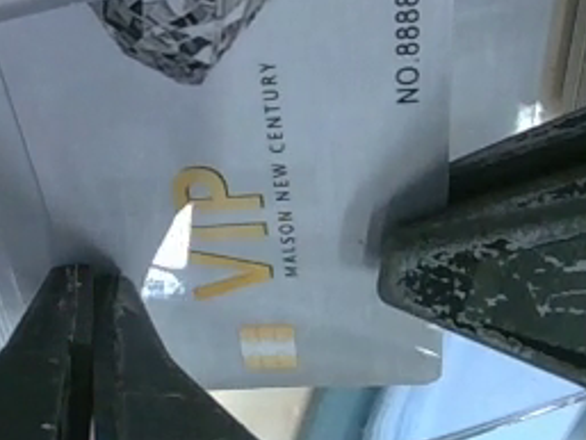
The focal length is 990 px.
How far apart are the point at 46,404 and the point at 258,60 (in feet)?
0.170

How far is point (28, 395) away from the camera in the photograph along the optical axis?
93 millimetres

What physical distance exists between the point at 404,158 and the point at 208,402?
0.162 feet

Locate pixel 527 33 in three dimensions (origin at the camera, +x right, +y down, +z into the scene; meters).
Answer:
(0.042, -0.034, 0.191)

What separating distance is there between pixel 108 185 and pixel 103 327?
0.024 m

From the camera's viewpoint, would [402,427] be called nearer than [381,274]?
No

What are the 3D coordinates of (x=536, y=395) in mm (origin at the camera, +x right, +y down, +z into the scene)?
(58, 43, 261)

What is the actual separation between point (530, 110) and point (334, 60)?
0.302 feet

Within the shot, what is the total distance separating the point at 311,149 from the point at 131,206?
0.026m

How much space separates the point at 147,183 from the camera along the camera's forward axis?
0.437 feet

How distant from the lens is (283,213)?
13.8cm

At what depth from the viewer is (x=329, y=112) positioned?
0.127 meters

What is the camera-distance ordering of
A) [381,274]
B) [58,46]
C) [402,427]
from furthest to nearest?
[402,427], [381,274], [58,46]

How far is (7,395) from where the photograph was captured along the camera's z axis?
9.2 cm

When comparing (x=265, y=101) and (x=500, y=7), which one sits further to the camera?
(x=500, y=7)

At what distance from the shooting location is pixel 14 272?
0.141 metres

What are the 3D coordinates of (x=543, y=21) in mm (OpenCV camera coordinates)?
(44, -36, 191)

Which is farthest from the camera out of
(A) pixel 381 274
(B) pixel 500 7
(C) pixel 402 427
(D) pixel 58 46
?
(C) pixel 402 427

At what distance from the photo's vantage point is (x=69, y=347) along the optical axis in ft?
0.350

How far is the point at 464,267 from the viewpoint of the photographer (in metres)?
0.128

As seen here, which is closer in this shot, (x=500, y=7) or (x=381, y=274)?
(x=381, y=274)

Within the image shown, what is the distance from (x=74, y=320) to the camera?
0.117m
